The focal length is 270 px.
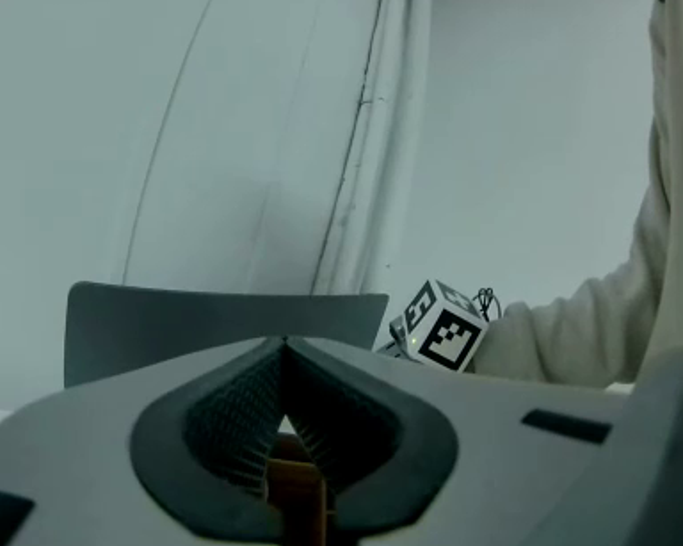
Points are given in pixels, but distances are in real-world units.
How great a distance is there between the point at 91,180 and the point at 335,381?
18.39 inches

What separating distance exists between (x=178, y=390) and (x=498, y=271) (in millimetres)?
990

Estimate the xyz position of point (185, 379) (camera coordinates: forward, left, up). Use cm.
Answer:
(6.8, 4.2, -3.2)

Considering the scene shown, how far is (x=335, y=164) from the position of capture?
0.710m

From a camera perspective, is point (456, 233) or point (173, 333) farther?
point (456, 233)

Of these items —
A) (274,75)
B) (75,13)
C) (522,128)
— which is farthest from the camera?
(522,128)

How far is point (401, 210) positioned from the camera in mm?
859

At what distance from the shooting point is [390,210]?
0.853 m

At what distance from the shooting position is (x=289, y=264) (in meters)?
0.689

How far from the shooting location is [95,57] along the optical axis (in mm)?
214

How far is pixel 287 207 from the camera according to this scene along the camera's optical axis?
2.057 feet

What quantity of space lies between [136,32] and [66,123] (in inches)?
7.74

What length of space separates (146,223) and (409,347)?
0.449m

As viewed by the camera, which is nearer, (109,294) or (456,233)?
(109,294)

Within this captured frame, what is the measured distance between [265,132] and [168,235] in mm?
305

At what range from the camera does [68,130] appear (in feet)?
0.762

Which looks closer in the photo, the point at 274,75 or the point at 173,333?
the point at 173,333

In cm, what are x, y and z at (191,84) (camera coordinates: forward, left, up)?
(35.4, 26.3, 33.6)

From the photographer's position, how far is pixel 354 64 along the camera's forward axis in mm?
658

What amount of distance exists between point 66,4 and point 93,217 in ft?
1.189

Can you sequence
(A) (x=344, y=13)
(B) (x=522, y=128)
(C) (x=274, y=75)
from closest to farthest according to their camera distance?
(C) (x=274, y=75) < (A) (x=344, y=13) < (B) (x=522, y=128)

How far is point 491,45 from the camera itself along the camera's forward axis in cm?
82.2

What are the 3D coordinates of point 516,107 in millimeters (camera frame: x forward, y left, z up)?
(813, -673, 557)
